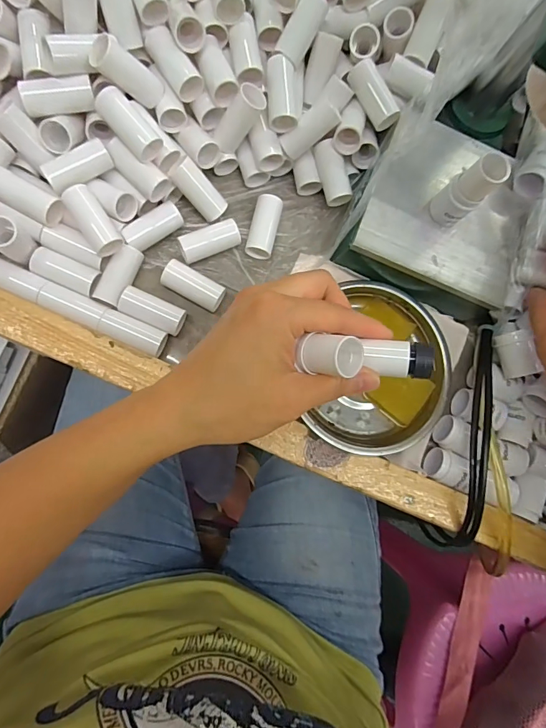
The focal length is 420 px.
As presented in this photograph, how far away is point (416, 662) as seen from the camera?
0.560m

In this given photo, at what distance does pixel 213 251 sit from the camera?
1.052 feet

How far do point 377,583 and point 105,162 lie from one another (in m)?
0.460

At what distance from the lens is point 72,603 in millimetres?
381

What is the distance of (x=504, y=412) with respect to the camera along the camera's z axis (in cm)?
32.7

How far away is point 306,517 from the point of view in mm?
428

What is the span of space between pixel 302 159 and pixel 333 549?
1.186 feet

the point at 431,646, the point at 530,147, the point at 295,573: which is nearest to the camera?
the point at 530,147

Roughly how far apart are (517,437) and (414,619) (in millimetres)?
393

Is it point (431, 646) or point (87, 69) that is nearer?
point (87, 69)

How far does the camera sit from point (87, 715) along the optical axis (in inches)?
8.60

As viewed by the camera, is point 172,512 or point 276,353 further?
point 172,512

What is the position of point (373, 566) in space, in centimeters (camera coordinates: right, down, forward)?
(10.6, 21.2, 43.7)

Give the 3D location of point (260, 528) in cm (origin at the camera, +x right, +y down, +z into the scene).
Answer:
(-1.4, 17.5, 44.2)

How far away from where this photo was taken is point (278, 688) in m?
0.303

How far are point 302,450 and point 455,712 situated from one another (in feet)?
1.512

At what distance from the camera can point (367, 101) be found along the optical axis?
0.316 meters

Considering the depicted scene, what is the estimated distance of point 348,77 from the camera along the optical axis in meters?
0.316

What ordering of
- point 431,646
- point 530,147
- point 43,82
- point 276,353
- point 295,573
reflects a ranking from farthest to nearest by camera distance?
point 431,646 → point 295,573 → point 530,147 → point 43,82 → point 276,353

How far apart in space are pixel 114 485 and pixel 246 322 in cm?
11.6

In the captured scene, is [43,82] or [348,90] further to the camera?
[348,90]

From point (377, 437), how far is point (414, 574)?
1.349ft

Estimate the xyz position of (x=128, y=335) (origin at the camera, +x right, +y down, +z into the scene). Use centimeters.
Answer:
(-10.2, -2.1, 29.6)
